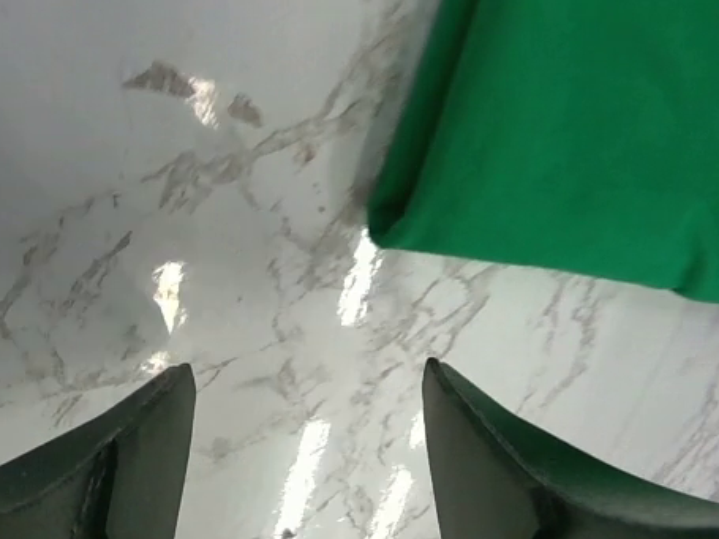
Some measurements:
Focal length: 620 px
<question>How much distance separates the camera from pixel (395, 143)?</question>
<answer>16.2 cm.</answer>
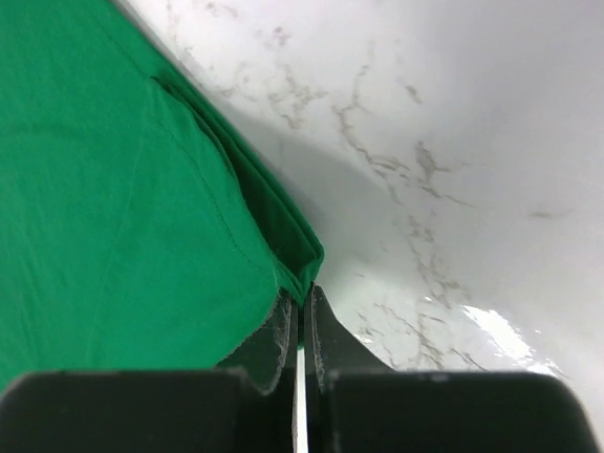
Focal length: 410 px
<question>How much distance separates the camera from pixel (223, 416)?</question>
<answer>3.2 cm.</answer>
